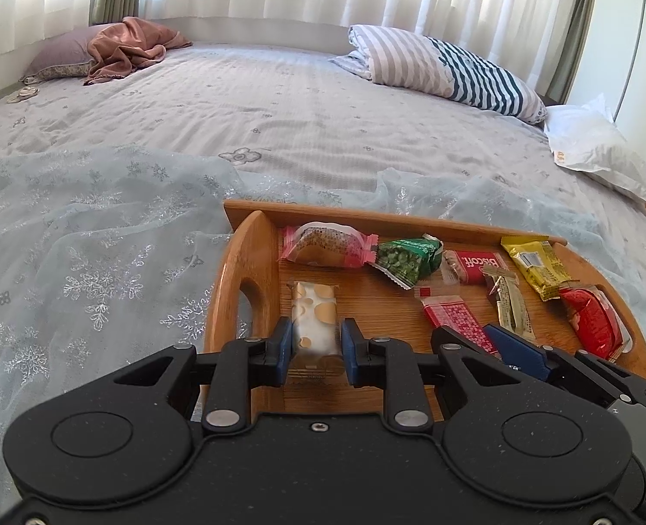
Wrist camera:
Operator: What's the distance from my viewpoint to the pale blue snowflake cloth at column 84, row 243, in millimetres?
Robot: 189 millimetres
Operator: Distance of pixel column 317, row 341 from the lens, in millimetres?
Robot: 157 millimetres
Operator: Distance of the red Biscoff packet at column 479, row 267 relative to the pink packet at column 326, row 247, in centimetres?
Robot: 13.5 centimetres
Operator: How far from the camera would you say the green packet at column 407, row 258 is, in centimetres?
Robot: 21.9 centimetres
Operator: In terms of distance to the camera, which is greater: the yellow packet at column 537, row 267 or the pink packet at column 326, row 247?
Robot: the yellow packet
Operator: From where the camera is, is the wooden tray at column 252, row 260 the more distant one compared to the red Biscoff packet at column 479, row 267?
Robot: nope
